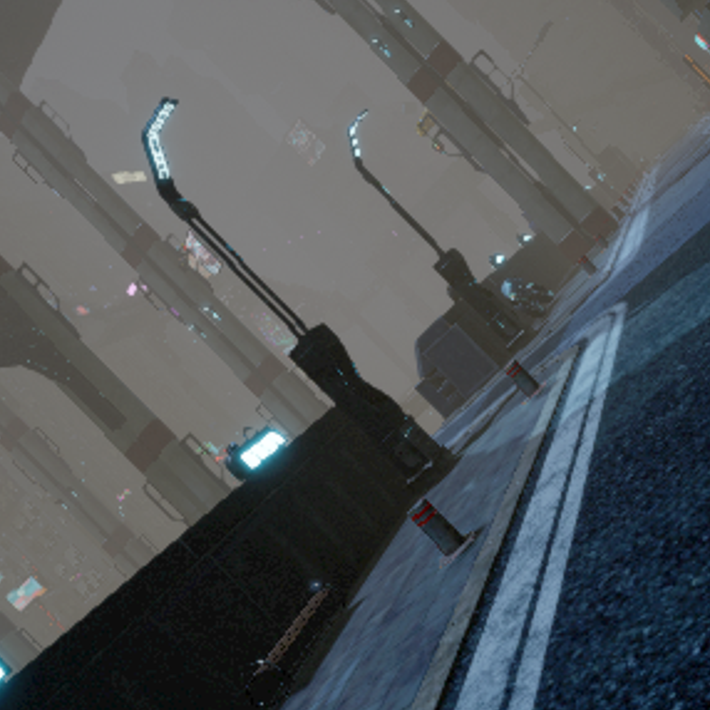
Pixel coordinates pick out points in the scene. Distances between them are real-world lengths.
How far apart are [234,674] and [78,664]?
165 cm

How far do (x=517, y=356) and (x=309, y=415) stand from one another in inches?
848

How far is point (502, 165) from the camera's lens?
1354 inches

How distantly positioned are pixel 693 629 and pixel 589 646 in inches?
25.7

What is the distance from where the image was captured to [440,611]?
5.99 metres

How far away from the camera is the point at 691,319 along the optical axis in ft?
26.1

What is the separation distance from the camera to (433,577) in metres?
7.15

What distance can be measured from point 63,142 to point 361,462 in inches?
1358

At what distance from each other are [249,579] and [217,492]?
21768 mm

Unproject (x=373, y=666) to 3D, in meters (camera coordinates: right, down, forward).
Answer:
(0.15, 2.54, 6.13)

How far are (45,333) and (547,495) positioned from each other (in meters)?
27.9

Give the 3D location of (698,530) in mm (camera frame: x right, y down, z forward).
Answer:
(1653, 863, 3801)

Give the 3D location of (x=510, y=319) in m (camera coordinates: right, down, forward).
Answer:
(3.81, -0.73, 20.27)

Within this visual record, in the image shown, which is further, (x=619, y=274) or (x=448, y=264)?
(x=448, y=264)

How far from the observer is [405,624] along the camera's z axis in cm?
647

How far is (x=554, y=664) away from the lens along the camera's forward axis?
12.2ft

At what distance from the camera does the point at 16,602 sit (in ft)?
216

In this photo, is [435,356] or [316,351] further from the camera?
[435,356]

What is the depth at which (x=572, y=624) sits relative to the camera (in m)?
3.95

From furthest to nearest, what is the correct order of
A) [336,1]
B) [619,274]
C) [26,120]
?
[26,120]
[336,1]
[619,274]

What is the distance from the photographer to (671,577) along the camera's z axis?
11.8ft

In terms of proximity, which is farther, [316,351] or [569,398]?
[316,351]

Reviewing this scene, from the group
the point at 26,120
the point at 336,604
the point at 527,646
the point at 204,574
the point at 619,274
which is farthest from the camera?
the point at 26,120
